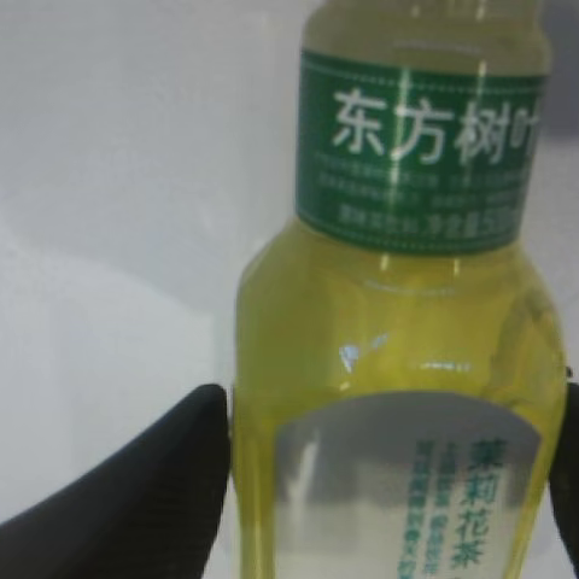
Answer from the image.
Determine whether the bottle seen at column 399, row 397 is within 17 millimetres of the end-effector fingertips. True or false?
false
